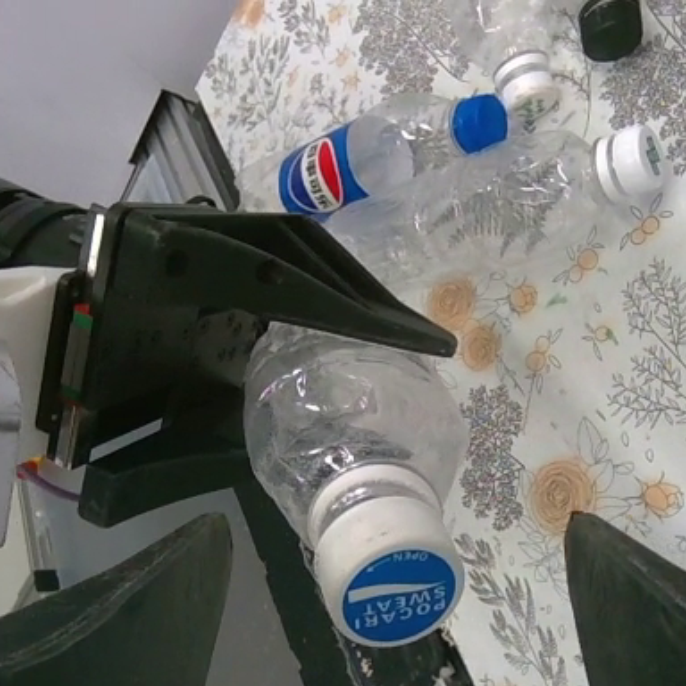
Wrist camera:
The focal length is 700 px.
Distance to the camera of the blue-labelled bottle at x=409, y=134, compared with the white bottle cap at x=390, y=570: farther.
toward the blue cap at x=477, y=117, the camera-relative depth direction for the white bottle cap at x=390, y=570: farther
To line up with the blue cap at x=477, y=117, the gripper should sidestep right.
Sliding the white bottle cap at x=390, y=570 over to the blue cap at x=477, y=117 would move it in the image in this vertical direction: up.
